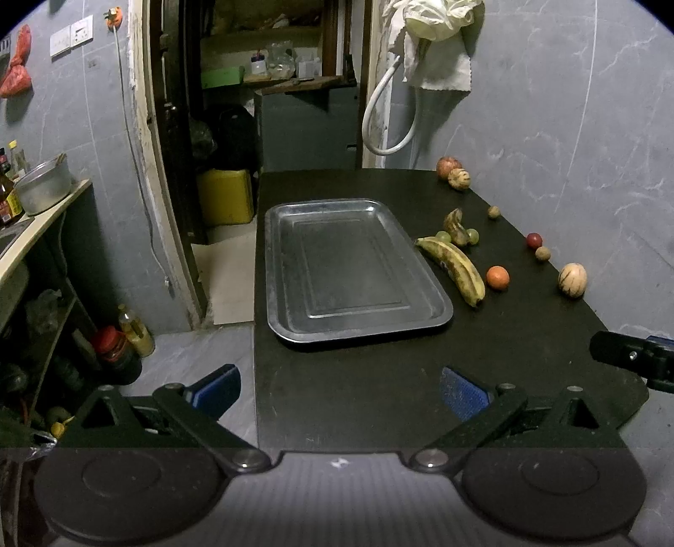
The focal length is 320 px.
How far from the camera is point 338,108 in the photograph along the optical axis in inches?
46.75

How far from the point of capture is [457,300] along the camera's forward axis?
384 millimetres

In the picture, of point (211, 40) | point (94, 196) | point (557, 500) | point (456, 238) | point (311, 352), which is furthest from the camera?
point (211, 40)

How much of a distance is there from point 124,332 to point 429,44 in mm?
1428

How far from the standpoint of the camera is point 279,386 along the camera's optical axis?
0.280 meters

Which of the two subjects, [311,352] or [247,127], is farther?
[247,127]

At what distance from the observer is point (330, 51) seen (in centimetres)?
159.3

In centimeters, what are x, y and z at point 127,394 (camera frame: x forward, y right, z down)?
(101.7, -87.5, 41.4)

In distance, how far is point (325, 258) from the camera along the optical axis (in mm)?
433

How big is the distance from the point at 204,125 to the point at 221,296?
39.58 inches

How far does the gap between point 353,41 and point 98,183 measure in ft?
5.140

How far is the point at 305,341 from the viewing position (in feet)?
1.009

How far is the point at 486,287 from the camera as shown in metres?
0.405

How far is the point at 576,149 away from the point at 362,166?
0.780m

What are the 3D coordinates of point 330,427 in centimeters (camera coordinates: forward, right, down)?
(25.2, -1.0, 11.6)

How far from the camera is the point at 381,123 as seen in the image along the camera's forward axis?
0.899 metres

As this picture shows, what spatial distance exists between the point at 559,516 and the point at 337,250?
1.410 ft

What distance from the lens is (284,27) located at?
4.978 ft

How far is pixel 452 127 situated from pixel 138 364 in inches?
55.57

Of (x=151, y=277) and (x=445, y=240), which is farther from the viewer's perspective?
(x=151, y=277)

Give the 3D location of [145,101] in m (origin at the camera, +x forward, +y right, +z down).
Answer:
(0.672, -0.590, -0.578)

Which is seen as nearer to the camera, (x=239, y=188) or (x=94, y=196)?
(x=94, y=196)

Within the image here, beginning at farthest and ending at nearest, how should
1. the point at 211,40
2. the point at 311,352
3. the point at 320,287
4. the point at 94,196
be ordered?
1. the point at 211,40
2. the point at 94,196
3. the point at 320,287
4. the point at 311,352
